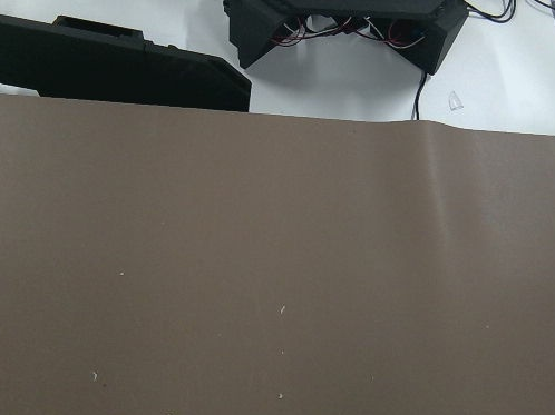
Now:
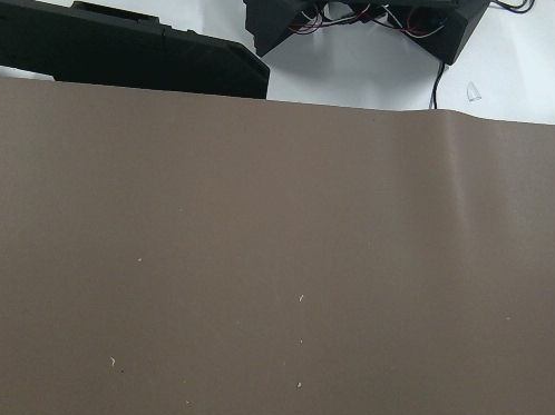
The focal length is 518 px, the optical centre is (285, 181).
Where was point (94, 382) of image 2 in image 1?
[76, 397]
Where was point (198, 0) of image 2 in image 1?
[182, 13]
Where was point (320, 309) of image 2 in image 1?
[302, 321]
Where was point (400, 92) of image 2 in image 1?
[383, 103]
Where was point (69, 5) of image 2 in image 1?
[51, 21]
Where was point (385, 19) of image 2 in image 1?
[367, 30]
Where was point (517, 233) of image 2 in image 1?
[497, 241]
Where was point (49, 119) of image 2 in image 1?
[32, 135]
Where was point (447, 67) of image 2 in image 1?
[429, 77]
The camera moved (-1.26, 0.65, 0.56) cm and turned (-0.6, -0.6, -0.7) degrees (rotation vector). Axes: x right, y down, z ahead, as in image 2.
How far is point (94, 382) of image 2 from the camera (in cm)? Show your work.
Match in image 1: (76, 397)
Lens distortion: small
Without the rotation = (76, 397) rotated by (0.6, 0.6, 0.7) degrees = (81, 387)
Shift in x = 81 - 94 = -13 px
Pixels from centre = 81 - 285 = -204 px
Depth = (focal length * move right - pixels from centre * move ahead) / shift = (518 * (-1.26) - (-204) * 0.56) / (-13) = (-652.68 - (-114.24)) / (-13) = -538.44 / (-13) = 41.4 cm
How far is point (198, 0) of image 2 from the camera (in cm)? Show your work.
Match in image 1: (182, 13)
Lens distortion: small
Without the rotation = (182, 13) rotated by (0.6, 0.6, 0.7) degrees = (189, 6)
Shift in x = 189 - 198 = -9 px, too small to triangulate
Depth ≈ 70.4 cm
